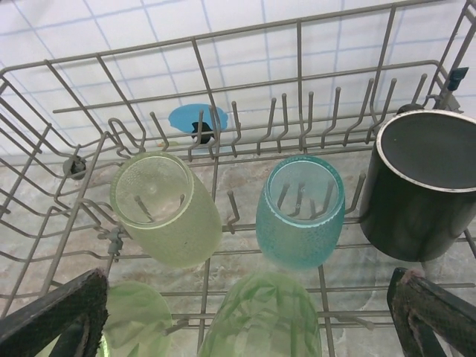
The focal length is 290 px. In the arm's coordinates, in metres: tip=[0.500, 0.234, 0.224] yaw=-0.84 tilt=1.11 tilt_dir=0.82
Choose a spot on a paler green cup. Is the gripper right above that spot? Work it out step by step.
Paler green cup: at (266, 315)
Spot straight below the gripper: (277, 337)
Error right in the image ≈ -0.006 m
Error up in the image ≈ 0.014 m
Image right, in the arm's axes = (cos(yaw), sin(yaw)) = (cos(-0.84), sin(-0.84)) = (0.667, -0.745)
Image up, in the arm's axes = (-sin(yaw), cos(yaw)) = (0.745, 0.667)
Move = error right × image right + error up × image up = -0.006 × (0.667, -0.745) + 0.014 × (0.745, 0.667) = (0.006, 0.014) m
Target = tip + move = (0.500, 0.234) + (0.006, 0.014) = (0.506, 0.248) m
Length of the move = √(0.006² + 0.014²) = 0.015 m
Lined up (within 0.02 m)? 0.015 < 0.02, so yes
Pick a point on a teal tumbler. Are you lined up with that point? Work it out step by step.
Teal tumbler: at (301, 204)
Spot straight below the gripper: (277, 337)
Error right in the image ≈ 0.025 m
Error up in the image ≈ 0.074 m
Image right, in the arm's axes = (cos(yaw), sin(yaw)) = (cos(-0.84), sin(-0.84)) = (0.667, -0.745)
Image up, in the arm's axes = (-sin(yaw), cos(yaw)) = (0.745, 0.667)
Move = error right × image right + error up × image up = 0.025 × (0.667, -0.745) + 0.074 × (0.745, 0.667) = (0.072, 0.031) m
Target = tip + move = (0.500, 0.234) + (0.072, 0.031) = (0.572, 0.265) m
Length of the move = √(0.072² + 0.031²) = 0.078 m
Lined up (within 0.02 m)? 0.078 ≥ 0.02, so no
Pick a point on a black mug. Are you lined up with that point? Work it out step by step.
Black mug: at (419, 204)
Spot straight below the gripper: (277, 337)
Error right in the image ≈ 0.098 m
Error up in the image ≈ 0.069 m
Image right, in the arm's axes = (cos(yaw), sin(yaw)) = (cos(-0.84), sin(-0.84)) = (0.667, -0.745)
Image up, in the arm's axes = (-sin(yaw), cos(yaw)) = (0.745, 0.667)
Move = error right × image right + error up × image up = 0.098 × (0.667, -0.745) + 0.069 × (0.745, 0.667) = (0.117, -0.027) m
Target = tip + move = (0.500, 0.234) + (0.117, -0.027) = (0.617, 0.207) m
Length of the move = √(0.117² + (-0.027)²) = 0.120 m
Lined up (within 0.02 m)? 0.120 ≥ 0.02, so no
